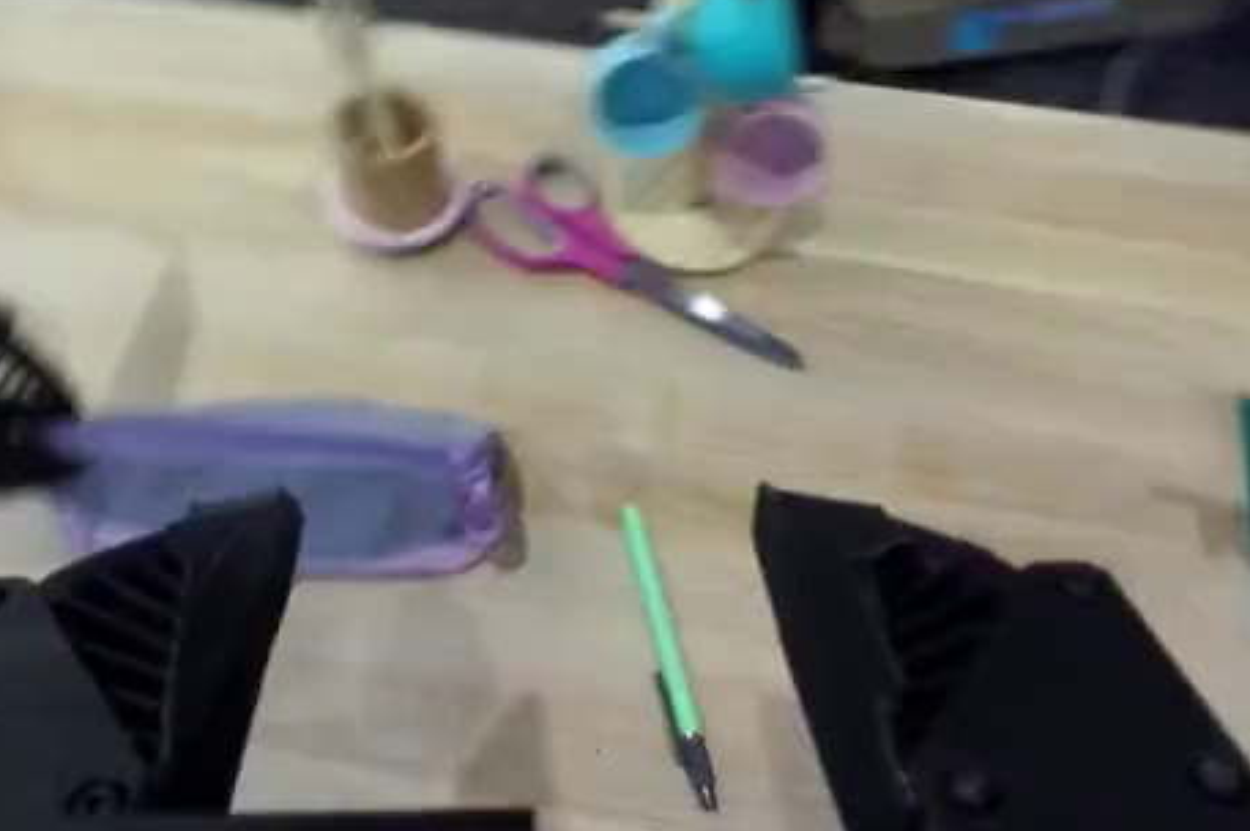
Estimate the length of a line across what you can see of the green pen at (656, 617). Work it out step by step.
True size ≈ 14.6 cm
Opposite edges: (627, 504), (707, 811)
Size in pixels = √((707 − 627)² + (811 − 504)²) = 317 px
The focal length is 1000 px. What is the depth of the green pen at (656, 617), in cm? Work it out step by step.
Depth = focal length × true size ÷ size in pixels = 1000 × 14.6 ÷ 317 = 46.1 cm
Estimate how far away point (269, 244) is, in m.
0.574
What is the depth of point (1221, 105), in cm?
169.3
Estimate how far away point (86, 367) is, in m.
0.541
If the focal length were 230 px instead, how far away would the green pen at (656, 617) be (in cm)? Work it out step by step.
Depth = focal length × true size ÷ size in pixels = 230 × 14.6 ÷ 317 = 10.6 cm
